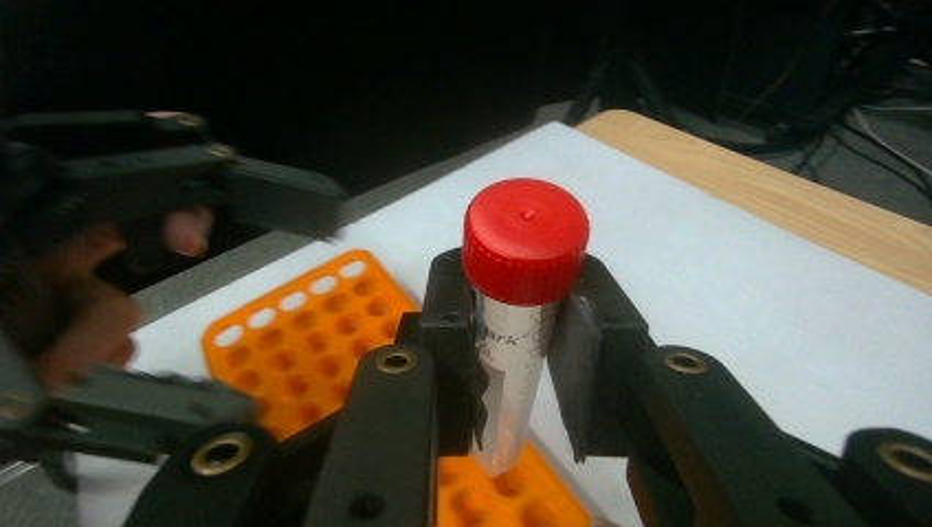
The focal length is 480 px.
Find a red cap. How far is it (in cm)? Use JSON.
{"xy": [526, 236], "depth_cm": 6.9}
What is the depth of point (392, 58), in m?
1.105
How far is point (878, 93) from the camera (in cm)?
155.2
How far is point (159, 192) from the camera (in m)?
0.152
